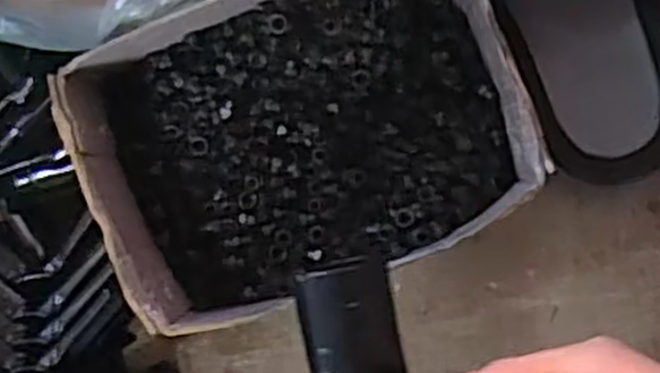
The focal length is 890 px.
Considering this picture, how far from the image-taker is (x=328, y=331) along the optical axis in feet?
0.90

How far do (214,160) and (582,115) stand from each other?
199 mm

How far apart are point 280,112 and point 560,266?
0.18 meters

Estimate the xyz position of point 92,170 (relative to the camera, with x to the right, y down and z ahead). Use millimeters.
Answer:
(-114, -8, 425)

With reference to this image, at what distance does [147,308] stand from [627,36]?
0.937ft

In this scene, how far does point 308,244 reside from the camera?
0.46m

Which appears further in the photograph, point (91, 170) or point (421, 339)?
point (421, 339)

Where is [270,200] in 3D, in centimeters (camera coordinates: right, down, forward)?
(-3.2, 0.7, 46.9)

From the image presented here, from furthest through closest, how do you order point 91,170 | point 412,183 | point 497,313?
point 497,313
point 412,183
point 91,170

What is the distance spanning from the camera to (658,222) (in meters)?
0.50

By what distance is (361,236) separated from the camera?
1.527 ft

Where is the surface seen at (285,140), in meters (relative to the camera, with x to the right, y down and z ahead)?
(-0.024, -0.025, 0.474)

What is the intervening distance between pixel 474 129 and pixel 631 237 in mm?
117

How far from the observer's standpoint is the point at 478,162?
0.46m

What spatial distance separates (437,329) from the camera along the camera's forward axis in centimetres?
51.1

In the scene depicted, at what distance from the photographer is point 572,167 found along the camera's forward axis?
1.601 feet

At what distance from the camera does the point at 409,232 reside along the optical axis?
458 mm

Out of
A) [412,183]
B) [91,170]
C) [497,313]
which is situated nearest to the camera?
[91,170]

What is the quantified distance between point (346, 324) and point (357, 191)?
0.655ft

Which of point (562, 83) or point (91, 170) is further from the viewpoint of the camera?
point (562, 83)

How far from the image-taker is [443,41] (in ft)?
1.52

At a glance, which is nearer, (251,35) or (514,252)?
(251,35)

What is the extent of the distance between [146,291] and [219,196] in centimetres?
6.8
